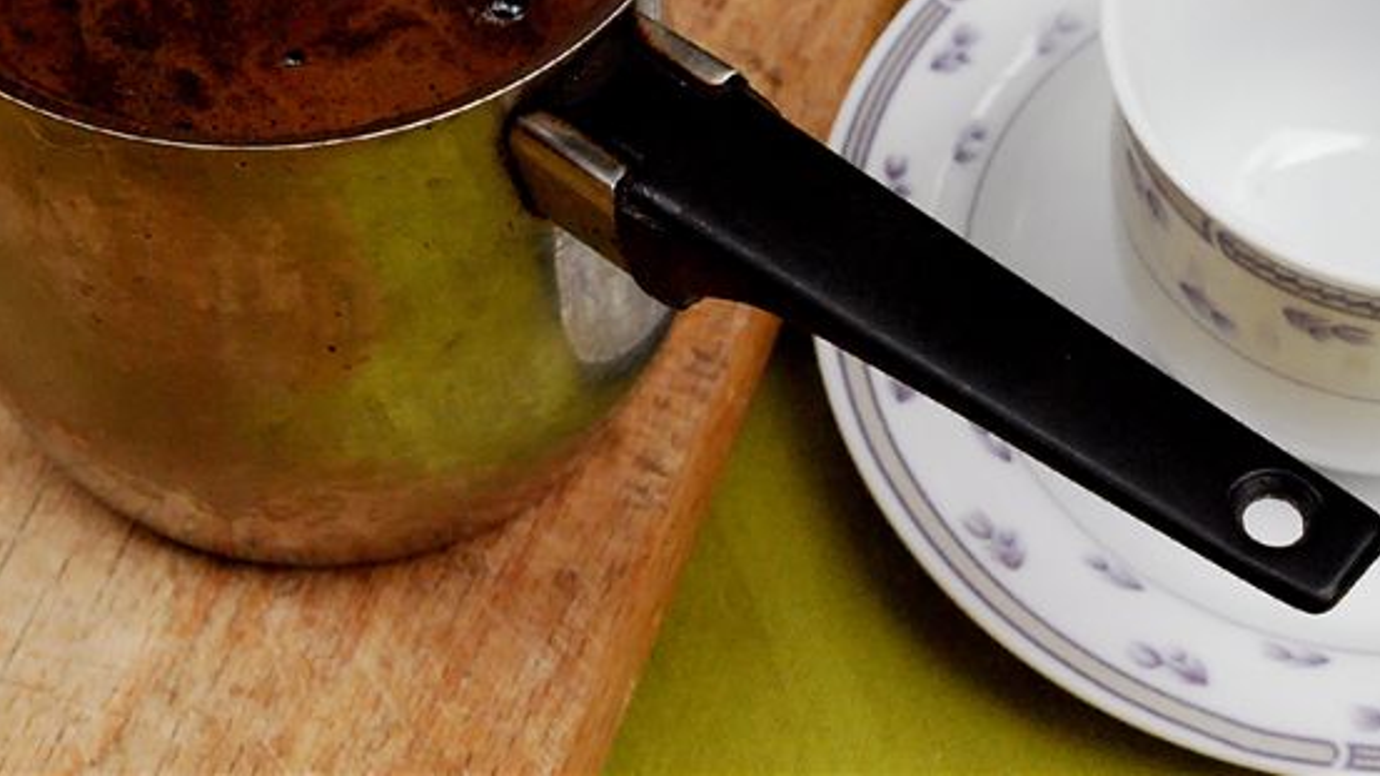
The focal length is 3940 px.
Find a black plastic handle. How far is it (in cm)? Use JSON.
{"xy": [939, 323], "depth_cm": 40.6}
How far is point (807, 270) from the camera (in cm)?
40.5
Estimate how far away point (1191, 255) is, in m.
0.471
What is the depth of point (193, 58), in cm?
43.5
